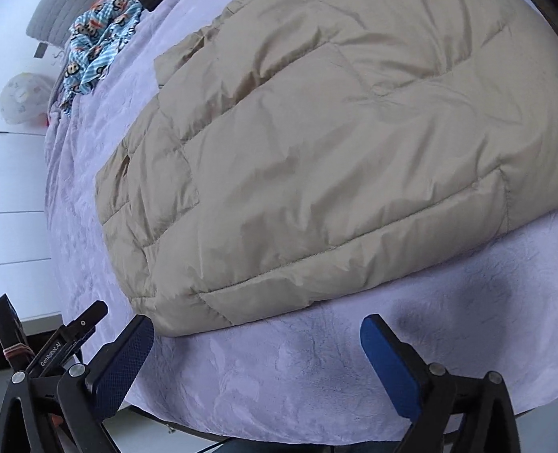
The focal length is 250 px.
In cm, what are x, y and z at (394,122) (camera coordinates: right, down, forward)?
(5.8, -5.2, 10.6)

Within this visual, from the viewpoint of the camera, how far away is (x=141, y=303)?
264mm

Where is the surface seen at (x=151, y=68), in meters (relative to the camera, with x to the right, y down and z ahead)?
(-0.227, -0.308, 0.352)

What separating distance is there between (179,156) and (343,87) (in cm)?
13.7

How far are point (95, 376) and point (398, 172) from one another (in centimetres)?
14.8

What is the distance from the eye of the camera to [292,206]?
0.437ft

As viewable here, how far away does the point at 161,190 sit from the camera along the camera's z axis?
0.664 ft

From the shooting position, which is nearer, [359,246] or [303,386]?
[359,246]

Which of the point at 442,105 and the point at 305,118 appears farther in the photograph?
the point at 305,118

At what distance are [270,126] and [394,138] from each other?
0.07 m

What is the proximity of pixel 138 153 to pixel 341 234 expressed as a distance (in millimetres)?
230

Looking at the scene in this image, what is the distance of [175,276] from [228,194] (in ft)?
0.30

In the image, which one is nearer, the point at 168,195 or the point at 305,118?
the point at 305,118

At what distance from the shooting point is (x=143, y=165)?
22.2cm

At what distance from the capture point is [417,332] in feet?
0.44

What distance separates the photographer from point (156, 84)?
0.34m

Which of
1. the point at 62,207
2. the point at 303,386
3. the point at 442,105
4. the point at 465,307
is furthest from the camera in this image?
the point at 62,207

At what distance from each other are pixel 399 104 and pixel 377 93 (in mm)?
14

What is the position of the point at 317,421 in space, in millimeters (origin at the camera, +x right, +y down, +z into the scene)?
(36, 157, 155)

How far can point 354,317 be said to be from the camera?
0.16 meters

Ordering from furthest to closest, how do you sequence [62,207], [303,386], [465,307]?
[62,207], [303,386], [465,307]

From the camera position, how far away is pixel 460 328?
120 mm

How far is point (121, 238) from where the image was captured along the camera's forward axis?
0.846ft
